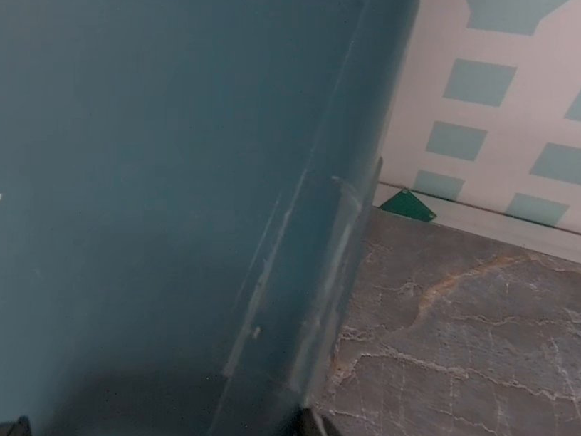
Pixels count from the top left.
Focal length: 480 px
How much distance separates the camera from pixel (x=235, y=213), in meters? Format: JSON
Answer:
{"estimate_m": 0.120}
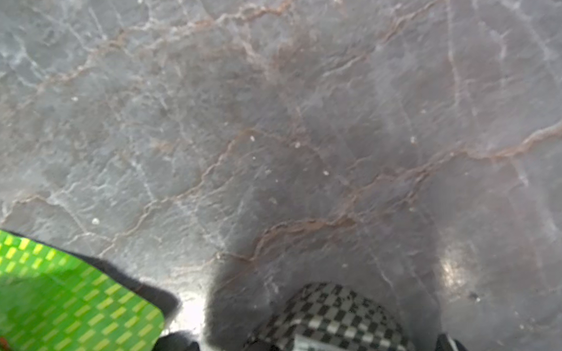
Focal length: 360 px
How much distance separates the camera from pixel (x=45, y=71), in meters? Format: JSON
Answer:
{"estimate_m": 0.102}
